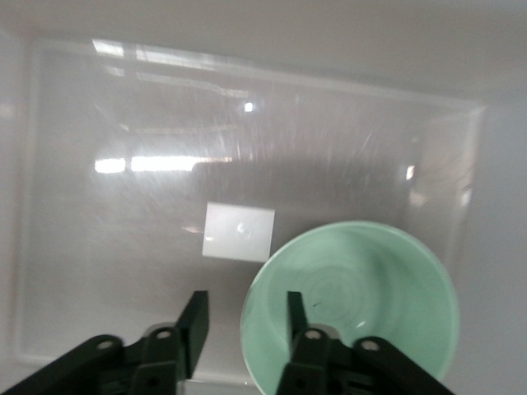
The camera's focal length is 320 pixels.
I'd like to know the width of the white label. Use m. About 0.044 m.
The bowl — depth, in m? About 0.223 m.
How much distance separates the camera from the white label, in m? About 0.214 m.
